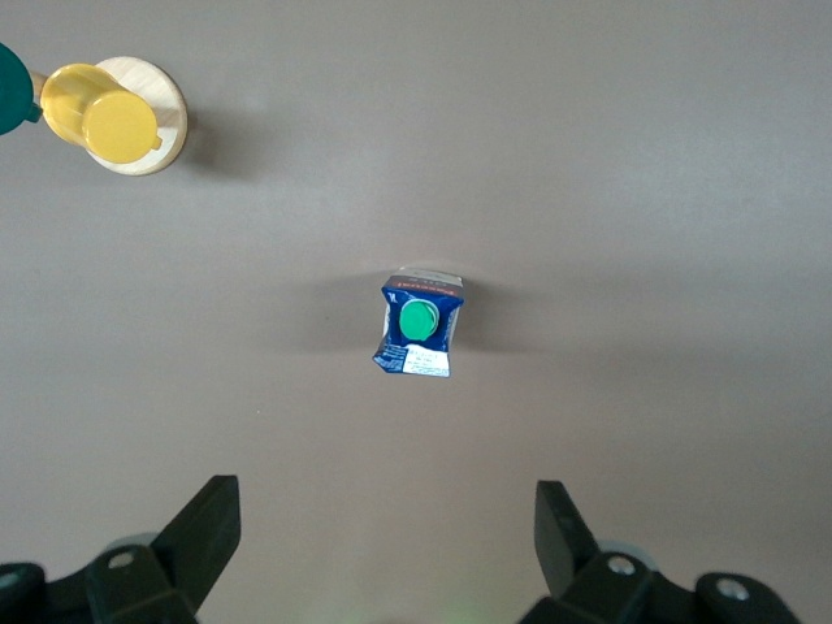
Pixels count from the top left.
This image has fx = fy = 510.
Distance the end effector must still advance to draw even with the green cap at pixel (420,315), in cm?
25.5
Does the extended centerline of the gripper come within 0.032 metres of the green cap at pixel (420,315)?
no
